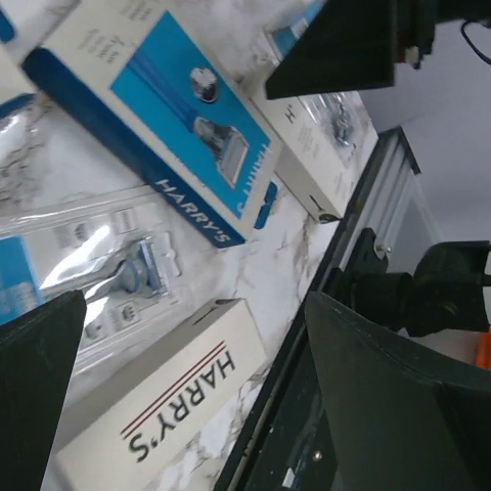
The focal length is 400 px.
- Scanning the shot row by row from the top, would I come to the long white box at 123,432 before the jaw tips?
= no
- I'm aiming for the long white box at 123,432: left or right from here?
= left
